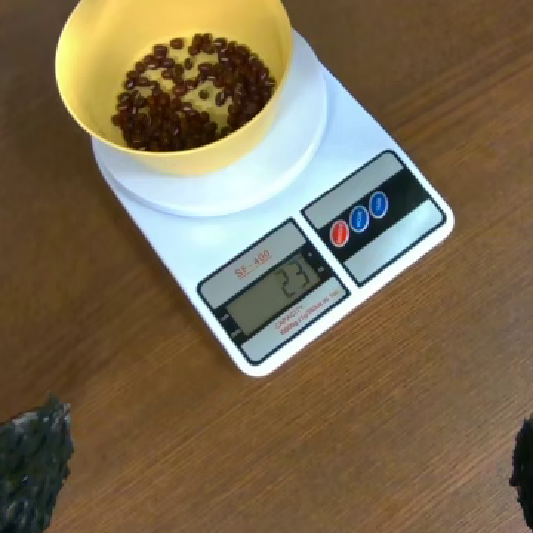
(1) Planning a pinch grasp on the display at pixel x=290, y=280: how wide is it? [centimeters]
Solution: About 2 centimeters, judging by the image.
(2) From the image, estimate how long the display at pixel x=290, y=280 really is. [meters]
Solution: close to 0.05 meters
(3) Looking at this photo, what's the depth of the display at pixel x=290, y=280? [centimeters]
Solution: About 27 centimeters from the camera.
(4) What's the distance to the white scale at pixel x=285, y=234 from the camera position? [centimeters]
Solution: I'd say 28 centimeters.
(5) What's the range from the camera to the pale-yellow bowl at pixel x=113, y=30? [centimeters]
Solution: Its depth is about 27 centimeters.
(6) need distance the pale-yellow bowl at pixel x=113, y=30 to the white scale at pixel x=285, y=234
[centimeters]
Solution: Somewhere around 15 centimeters.
